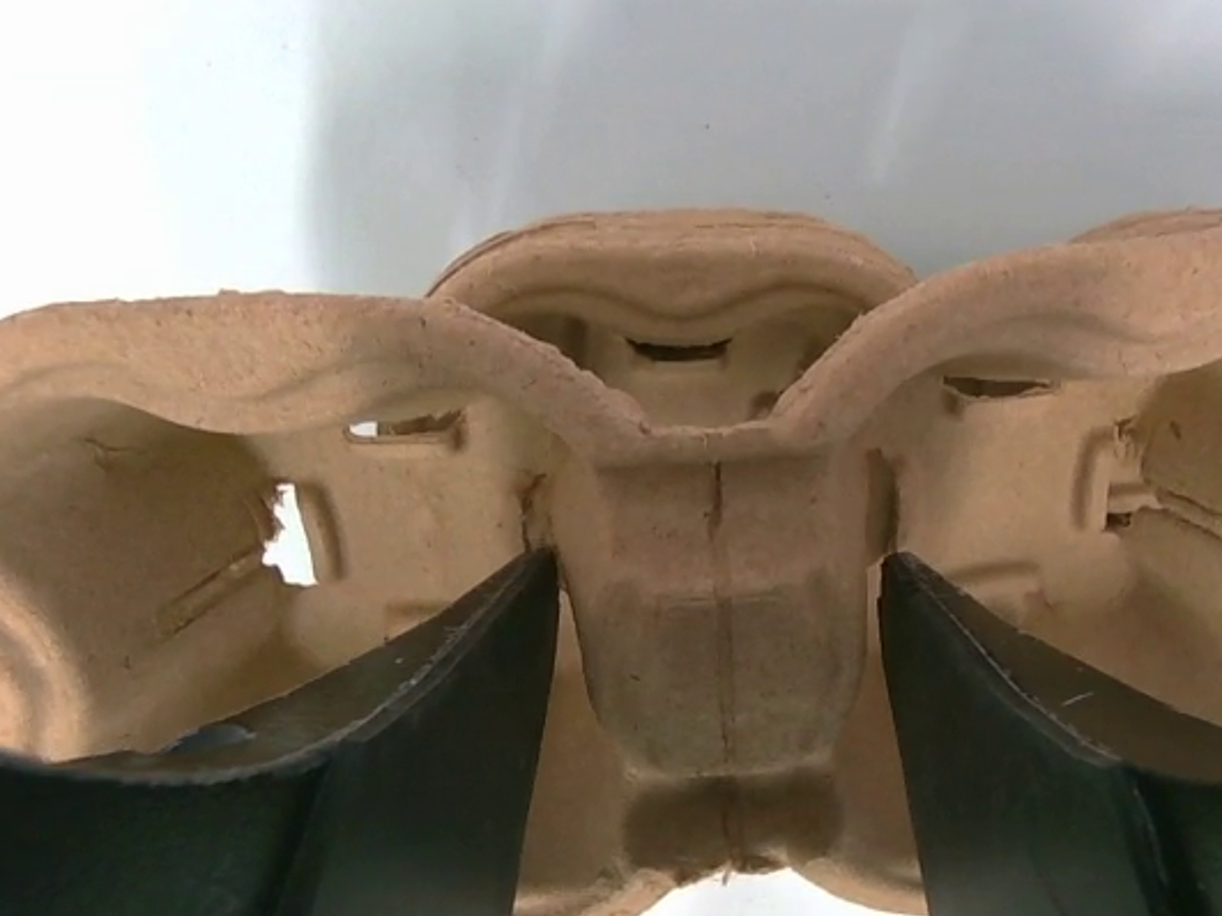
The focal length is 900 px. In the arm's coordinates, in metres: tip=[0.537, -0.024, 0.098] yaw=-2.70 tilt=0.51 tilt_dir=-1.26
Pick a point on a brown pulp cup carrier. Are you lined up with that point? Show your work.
Brown pulp cup carrier: at (1161, 431)
Going straight down, the gripper lands at: (716, 561)
Error right in the picture: about 0.077 m
Error up in the picture: about 0.019 m
Picture right, in the arm's axes = (cos(yaw), sin(yaw)) = (cos(-2.70), sin(-2.70)) = (-0.904, -0.427)
Picture up, in the arm's axes = (-sin(yaw), cos(yaw)) = (0.427, -0.904)
Move = error right * picture right + error up * picture up = 0.077 * (-0.904, -0.427) + 0.019 * (0.427, -0.904) = (-0.061, -0.050) m
Goal = tip + move = (0.537, -0.024) + (-0.061, -0.050) = (0.476, -0.074) m
Length of the move = sqrt((-0.061)^2 + (-0.050)^2) = 0.079 m
Lined up (within 0.02 m)? 0.079 >= 0.02, so no
